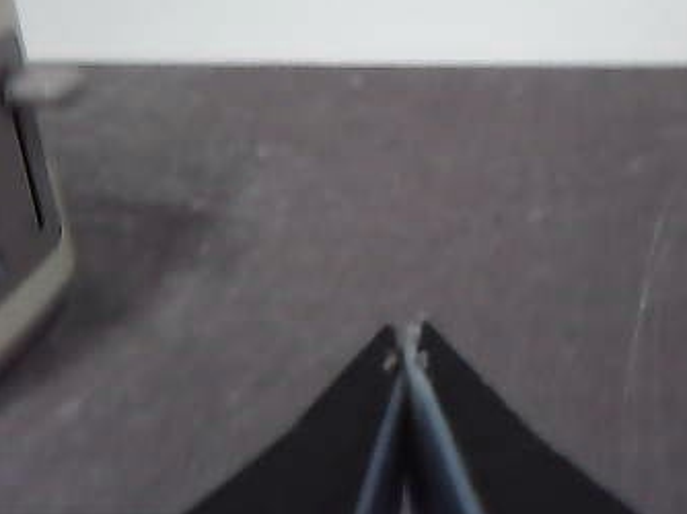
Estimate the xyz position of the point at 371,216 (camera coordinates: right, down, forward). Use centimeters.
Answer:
(1.7, -2.4, 55.3)

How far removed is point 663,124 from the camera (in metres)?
0.632

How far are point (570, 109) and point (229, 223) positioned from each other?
274 mm

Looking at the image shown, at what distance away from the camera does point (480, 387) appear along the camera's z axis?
0.354 ft

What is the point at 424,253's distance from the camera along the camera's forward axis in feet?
1.669

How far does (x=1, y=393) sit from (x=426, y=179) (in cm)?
27.9

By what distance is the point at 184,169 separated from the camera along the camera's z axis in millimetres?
634

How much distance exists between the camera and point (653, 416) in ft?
1.246

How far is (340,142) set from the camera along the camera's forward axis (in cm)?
65.2

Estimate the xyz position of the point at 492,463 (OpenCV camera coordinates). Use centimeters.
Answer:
(1.5, 2.0, 9.1)

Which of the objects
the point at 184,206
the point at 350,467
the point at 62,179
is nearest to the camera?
the point at 350,467

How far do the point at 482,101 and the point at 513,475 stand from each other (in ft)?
2.073

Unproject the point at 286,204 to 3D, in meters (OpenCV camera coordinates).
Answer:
(-0.035, -0.033, 0.576)

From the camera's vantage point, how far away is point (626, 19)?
2.371ft

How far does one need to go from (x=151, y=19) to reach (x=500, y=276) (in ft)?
1.520

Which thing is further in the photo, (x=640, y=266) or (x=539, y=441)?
(x=640, y=266)

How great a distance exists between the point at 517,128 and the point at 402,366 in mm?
557

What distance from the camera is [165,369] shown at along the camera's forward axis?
439 mm

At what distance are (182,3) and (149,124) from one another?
0.479 ft

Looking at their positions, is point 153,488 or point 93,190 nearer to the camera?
point 153,488

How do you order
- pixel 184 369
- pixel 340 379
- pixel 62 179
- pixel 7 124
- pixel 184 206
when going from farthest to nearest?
pixel 62 179 → pixel 184 206 → pixel 184 369 → pixel 7 124 → pixel 340 379

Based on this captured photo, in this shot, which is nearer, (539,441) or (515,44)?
(539,441)

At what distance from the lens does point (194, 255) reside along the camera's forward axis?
528 mm
